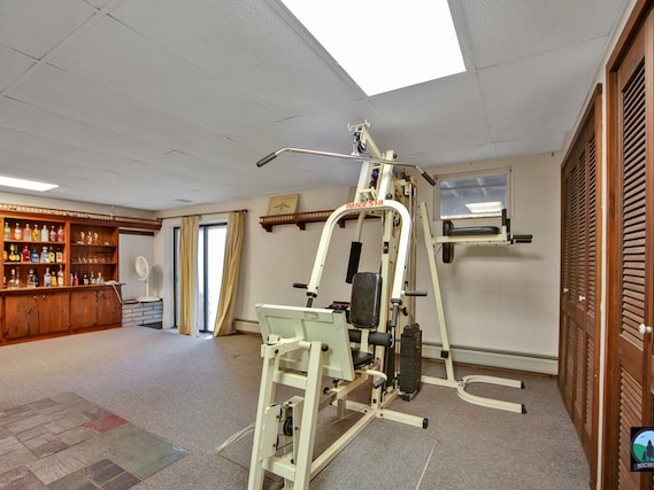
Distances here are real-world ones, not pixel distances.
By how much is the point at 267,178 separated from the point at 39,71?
263cm

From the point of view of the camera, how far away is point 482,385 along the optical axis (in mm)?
3335

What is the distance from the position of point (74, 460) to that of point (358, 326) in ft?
6.88

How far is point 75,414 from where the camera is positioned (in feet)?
8.89

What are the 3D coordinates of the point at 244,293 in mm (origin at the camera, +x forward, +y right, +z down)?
(5732, -1467, 854)

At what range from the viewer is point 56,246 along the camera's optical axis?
5.66 m

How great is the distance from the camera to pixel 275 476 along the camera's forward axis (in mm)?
1972

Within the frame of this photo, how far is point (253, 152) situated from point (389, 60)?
182cm

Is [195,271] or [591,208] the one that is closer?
[591,208]

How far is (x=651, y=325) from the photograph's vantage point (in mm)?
1128

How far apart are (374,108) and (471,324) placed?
2.73 metres

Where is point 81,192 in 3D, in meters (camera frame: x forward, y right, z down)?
(5.04, -3.87, -0.83)

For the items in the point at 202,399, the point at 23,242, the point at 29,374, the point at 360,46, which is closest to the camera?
the point at 360,46

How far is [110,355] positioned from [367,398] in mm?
3581

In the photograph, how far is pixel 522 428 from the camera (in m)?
2.50

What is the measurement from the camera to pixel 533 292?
3.54m

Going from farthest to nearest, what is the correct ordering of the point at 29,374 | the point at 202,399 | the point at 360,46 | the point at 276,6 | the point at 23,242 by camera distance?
the point at 23,242
the point at 29,374
the point at 202,399
the point at 360,46
the point at 276,6

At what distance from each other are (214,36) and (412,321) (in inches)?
118

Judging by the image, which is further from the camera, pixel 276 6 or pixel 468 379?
pixel 468 379

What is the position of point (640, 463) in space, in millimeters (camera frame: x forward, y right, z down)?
(891, 837, 583)

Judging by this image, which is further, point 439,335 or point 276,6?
point 439,335

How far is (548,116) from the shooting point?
8.51 feet

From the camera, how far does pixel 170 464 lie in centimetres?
207
